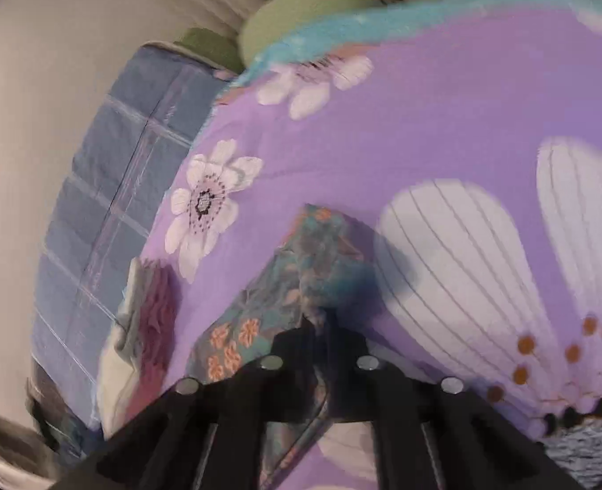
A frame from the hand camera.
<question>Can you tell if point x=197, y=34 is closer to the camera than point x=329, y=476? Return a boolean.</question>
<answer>False</answer>
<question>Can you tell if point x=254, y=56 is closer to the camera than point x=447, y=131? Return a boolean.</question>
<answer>False</answer>
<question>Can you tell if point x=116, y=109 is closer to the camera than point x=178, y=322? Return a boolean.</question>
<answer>False</answer>
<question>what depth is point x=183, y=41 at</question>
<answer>I'd estimate 76.5 cm.</answer>
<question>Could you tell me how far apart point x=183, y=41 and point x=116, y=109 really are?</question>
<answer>Estimated: 36.3 cm.</answer>
